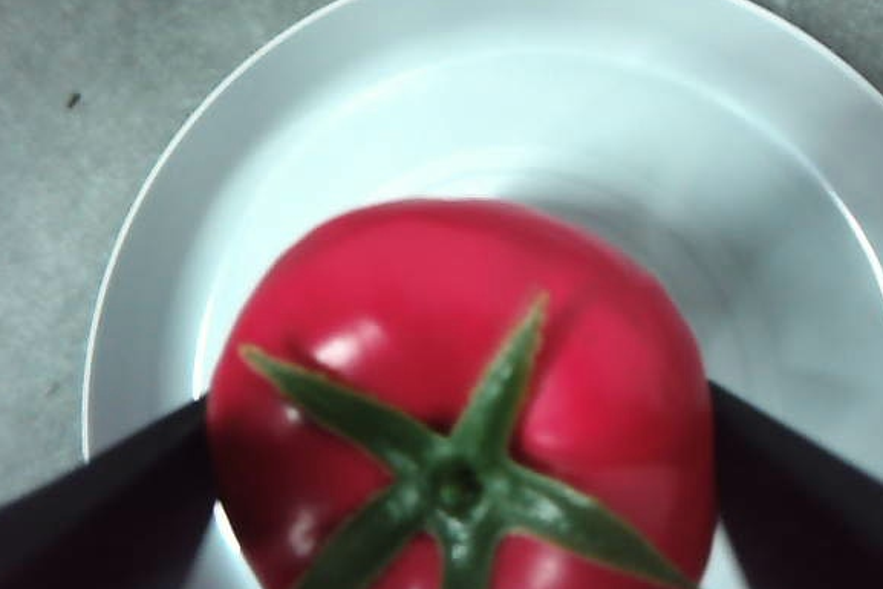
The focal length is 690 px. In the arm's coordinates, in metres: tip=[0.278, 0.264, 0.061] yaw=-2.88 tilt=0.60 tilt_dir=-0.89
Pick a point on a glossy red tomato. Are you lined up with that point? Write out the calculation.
Glossy red tomato: pixel (467, 349)
Where the gripper would land if it went straight down: (469, 403)
Error right in the picture ≈ 0.008 m
Error up in the picture ≈ 0.009 m
Picture right, in the arm's axes = (cos(yaw), sin(yaw)) = (cos(-2.88), sin(-2.88)) = (-0.966, -0.259)
Picture up, in the arm's axes = (-sin(yaw), cos(yaw)) = (0.259, -0.966)
Move = error right × picture right + error up × picture up = 0.008 × (-0.966, -0.259) + 0.009 × (0.259, -0.966) = (-0.005, -0.011) m
Target = tip + move = (0.278, 0.264) + (-0.005, -0.011) = (0.273, 0.253) m
Distance to move = √((-0.005)² + (-0.011)²) = 0.012 m
Lined up (within 0.02 m)? 0.012 < 0.02, so yes
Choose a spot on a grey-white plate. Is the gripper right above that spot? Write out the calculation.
Grey-white plate: pixel (574, 74)
Where the gripper would land if it went straight down: (469, 403)
Error right in the picture ≈ 0.017 m
Error up in the picture ≈ 0.071 m
Picture right, in the arm's axes = (cos(yaw), sin(yaw)) = (cos(-2.88), sin(-2.88)) = (-0.966, -0.259)
Picture up, in the arm's axes = (-sin(yaw), cos(yaw)) = (0.259, -0.966)
Move = error right × picture right + error up × picture up = 0.017 × (-0.966, -0.259) + 0.071 × (0.259, -0.966) = (0.002, -0.073) m
Target = tip + move = (0.278, 0.264) + (0.002, -0.073) = (0.280, 0.191) m
Distance to move = √(0.002² + (-0.073)²) = 0.073 m
Lined up (within 0.02 m)? 0.073 ≥ 0.02, so no
